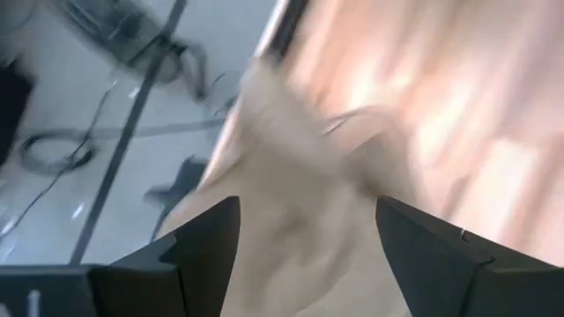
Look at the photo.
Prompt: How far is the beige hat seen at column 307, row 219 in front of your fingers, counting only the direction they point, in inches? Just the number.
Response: 7.6

